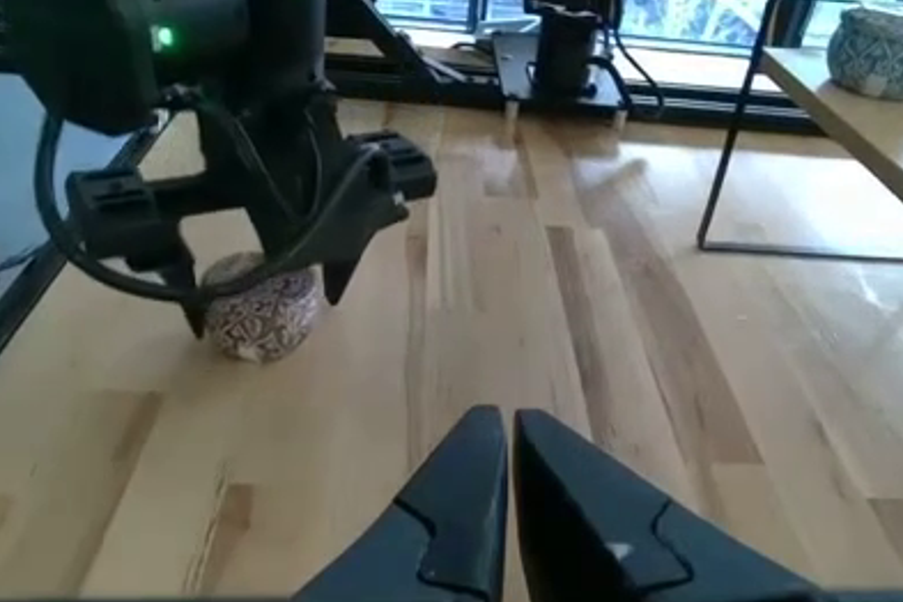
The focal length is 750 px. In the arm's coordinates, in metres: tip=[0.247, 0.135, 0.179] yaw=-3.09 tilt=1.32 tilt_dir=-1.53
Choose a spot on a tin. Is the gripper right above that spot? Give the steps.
Tin: at (269, 311)
Spot straight below the gripper: below the image
Gap right in the image ≈ -0.101 m
Gap up in the image ≈ 0.250 m
Image right, in the arm's axes = (cos(yaw), sin(yaw)) = (cos(-3.09), sin(-3.09)) = (-0.999, -0.052)
Image up, in the arm's axes = (-sin(yaw), cos(yaw)) = (0.052, -0.999)
Move = gap right × image right + gap up × image up = -0.101 × (-0.999, -0.052) + 0.250 × (0.052, -0.999) = (0.114, -0.244) m
New position = tip + move = (0.247, 0.135) + (0.114, -0.244) = (0.361, -0.109) m
Distance to move = √(0.114² + (-0.244)²) = 0.269 m
Lined up (within 0.02 m)? 0.269 ≥ 0.02, so no
